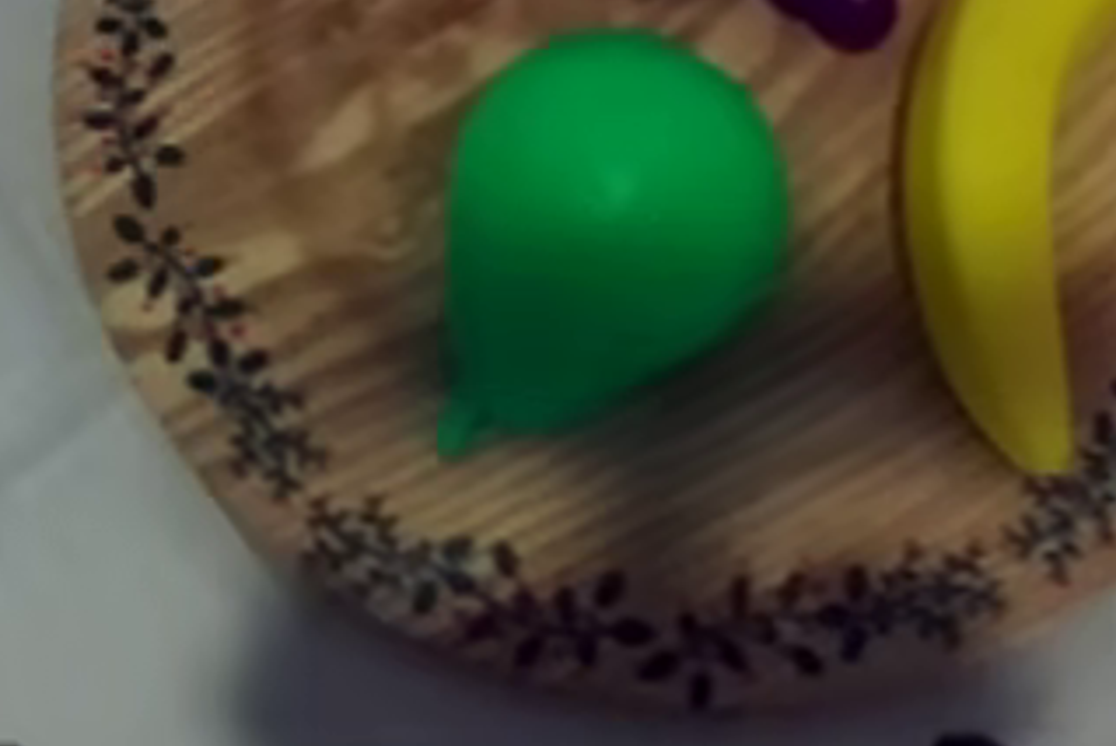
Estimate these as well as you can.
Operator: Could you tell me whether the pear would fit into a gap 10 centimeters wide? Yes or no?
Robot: Yes
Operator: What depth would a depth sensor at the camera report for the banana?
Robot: Around 24.4 centimeters
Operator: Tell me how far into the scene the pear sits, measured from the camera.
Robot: Around 23.4 centimeters
